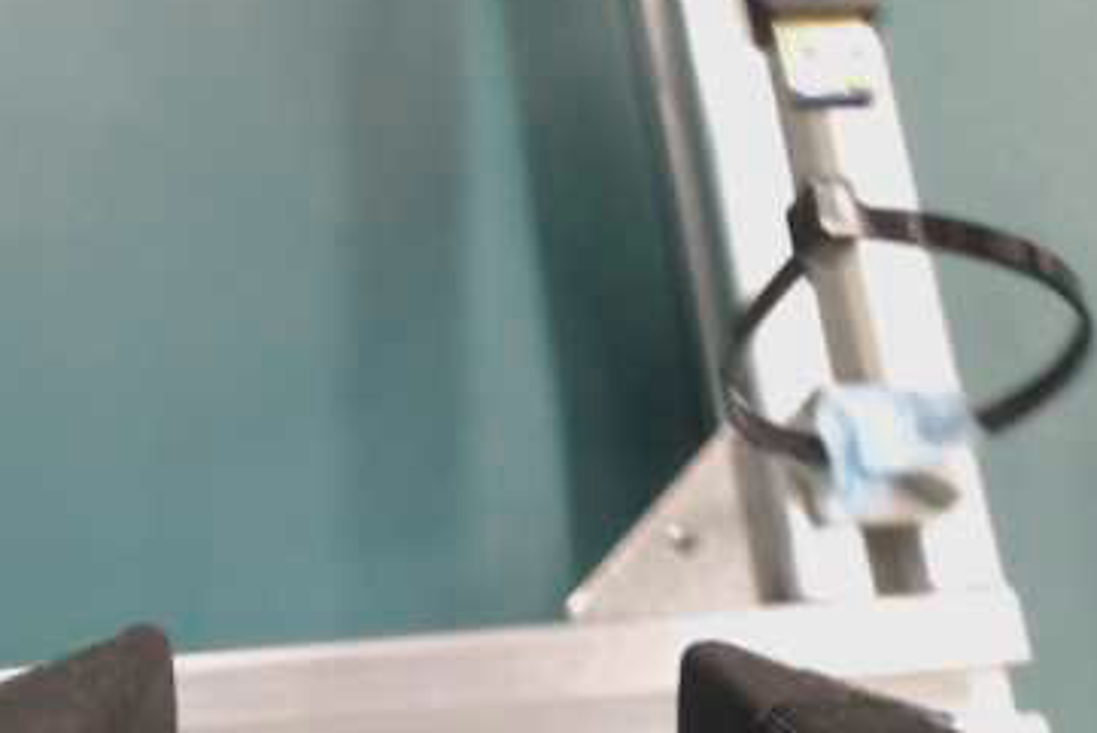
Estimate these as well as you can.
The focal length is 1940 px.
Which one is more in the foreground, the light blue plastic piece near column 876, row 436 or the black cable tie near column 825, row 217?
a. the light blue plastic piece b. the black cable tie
b
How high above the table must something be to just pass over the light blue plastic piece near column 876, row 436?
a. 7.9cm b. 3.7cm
b
